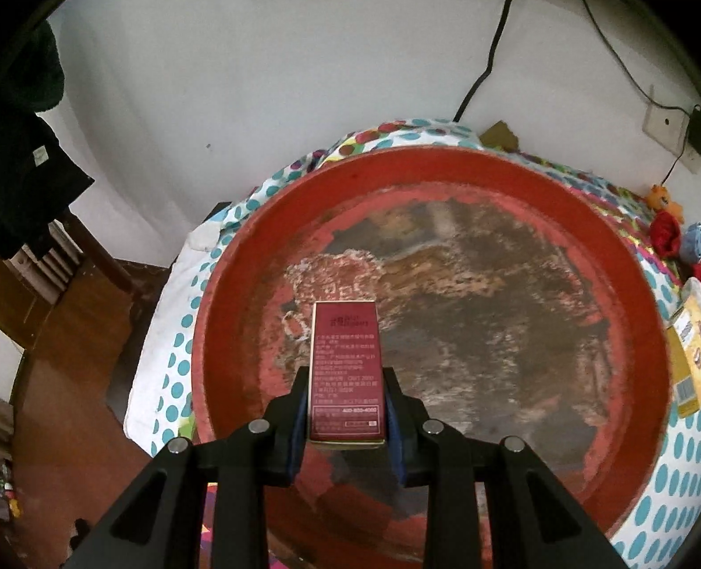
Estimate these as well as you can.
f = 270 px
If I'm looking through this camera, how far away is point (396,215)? 22 centimeters.
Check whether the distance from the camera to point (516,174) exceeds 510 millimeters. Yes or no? No.
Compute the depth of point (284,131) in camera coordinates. 39 centimeters.
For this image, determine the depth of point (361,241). 21 centimeters.
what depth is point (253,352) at 16 centimeters.
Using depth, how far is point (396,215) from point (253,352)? 15 centimeters.
